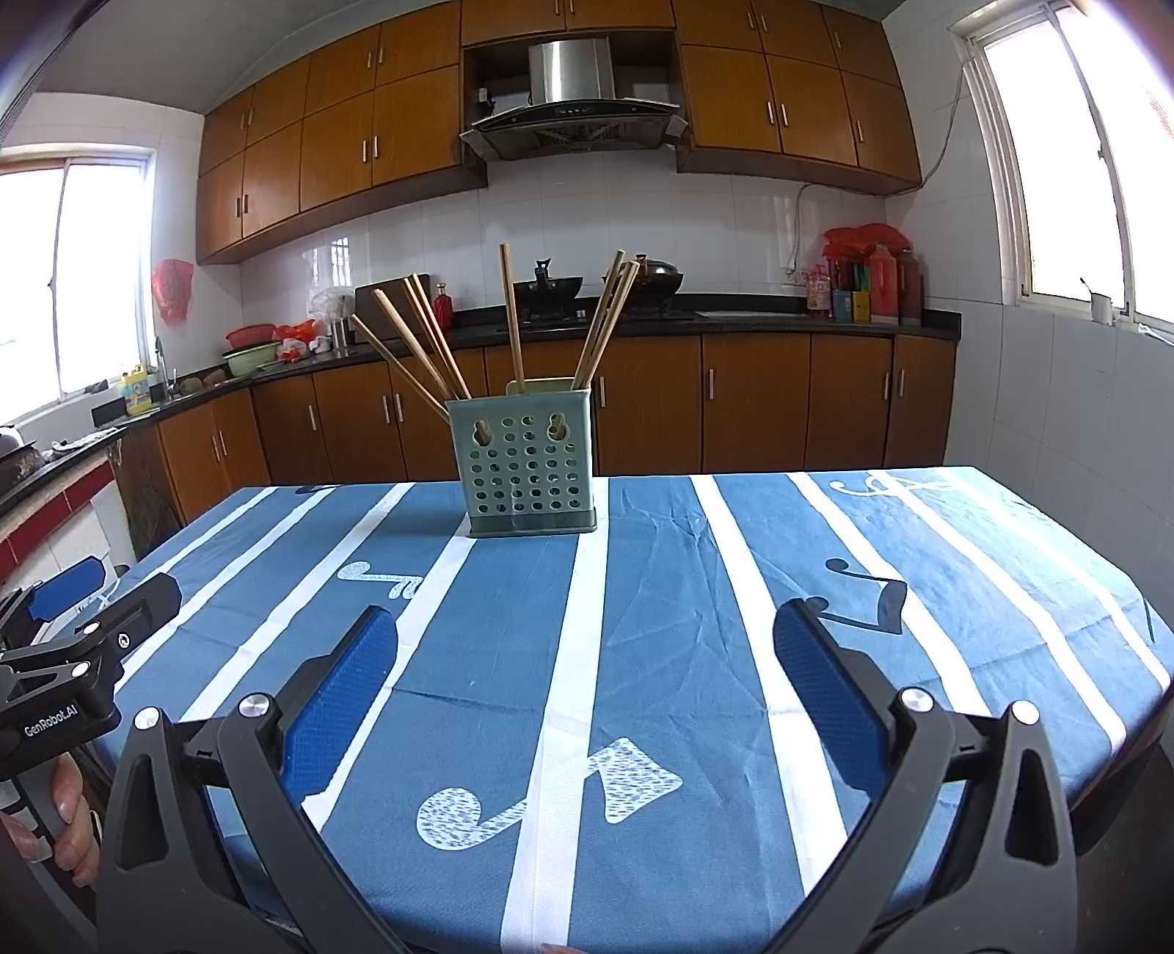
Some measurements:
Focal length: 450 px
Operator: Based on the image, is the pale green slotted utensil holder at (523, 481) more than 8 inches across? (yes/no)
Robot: No
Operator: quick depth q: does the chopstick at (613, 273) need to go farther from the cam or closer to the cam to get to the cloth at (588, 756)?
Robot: Closer
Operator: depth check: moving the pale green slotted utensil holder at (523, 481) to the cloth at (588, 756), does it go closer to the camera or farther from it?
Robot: Closer
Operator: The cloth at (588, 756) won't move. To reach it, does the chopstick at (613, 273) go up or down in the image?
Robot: Down
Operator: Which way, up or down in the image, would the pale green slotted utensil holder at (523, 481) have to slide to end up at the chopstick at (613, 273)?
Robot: Up
